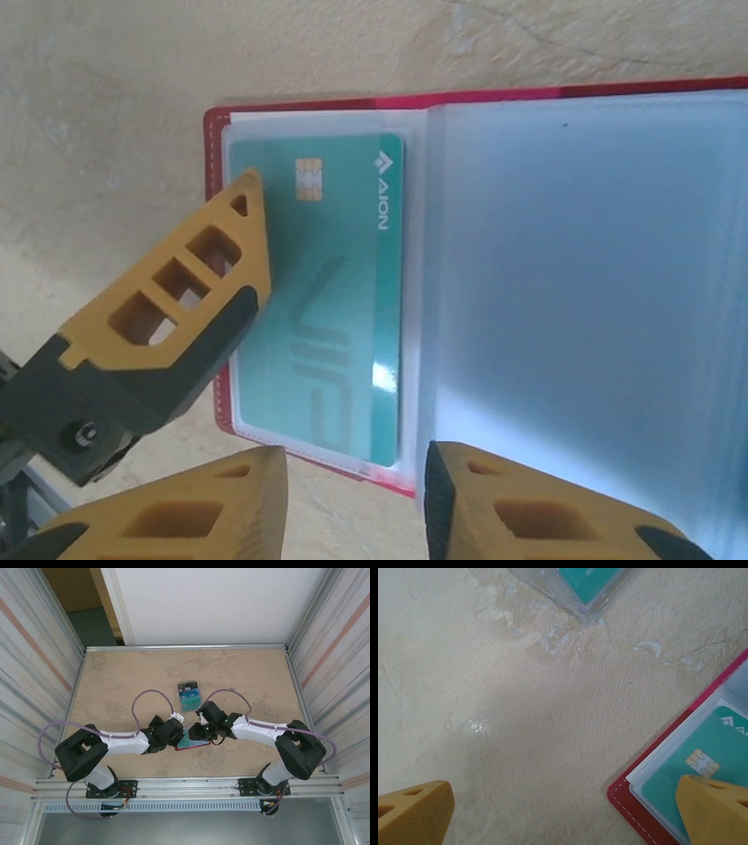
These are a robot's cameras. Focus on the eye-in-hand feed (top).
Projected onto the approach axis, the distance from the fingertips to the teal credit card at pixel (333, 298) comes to 51 mm.
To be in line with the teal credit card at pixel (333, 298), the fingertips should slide 7 mm to the left.
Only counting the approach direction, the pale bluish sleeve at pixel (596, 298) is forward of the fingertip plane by 20 mm.
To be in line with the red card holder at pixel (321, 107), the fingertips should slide 11 mm to the left.
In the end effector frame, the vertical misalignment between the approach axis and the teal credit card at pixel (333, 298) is 7 mm up.
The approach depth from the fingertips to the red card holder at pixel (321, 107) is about 73 mm.
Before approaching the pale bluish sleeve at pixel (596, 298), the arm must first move 46 mm to the right and 24 mm up.
